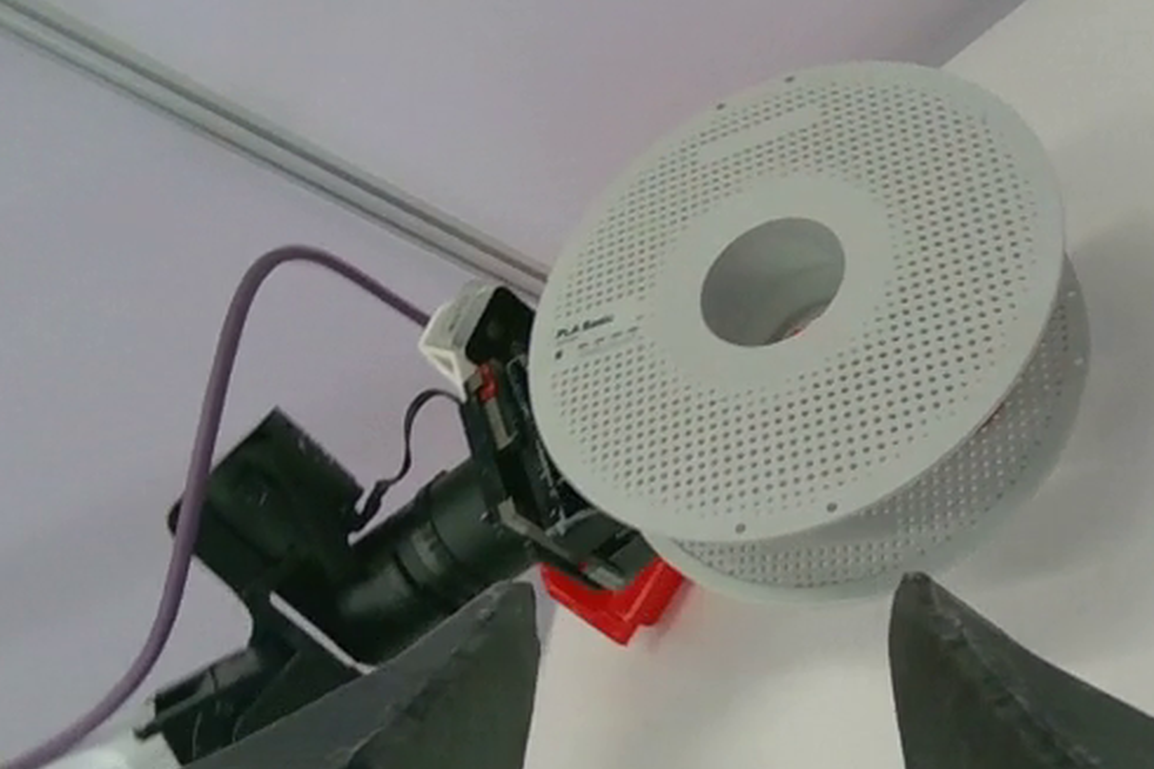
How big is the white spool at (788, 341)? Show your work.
Real size ≈ 19.4 cm
Edge pixels: (534, 397), (1072, 279)
Size in pixels = √((1072 − 534)² + (397 − 279)²) = 551 px
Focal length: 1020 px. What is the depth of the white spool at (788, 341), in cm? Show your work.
Distance from the camera = focal length × real size / size in pixels = 1020 × 19.4 / 551 = 35.9 cm
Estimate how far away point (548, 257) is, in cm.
100.6
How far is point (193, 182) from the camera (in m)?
0.86
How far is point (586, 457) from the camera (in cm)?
35.8
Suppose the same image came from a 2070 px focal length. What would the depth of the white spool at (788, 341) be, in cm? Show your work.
Distance from the camera = focal length × real size / size in pixels = 2070 × 19.4 / 551 = 72.9 cm
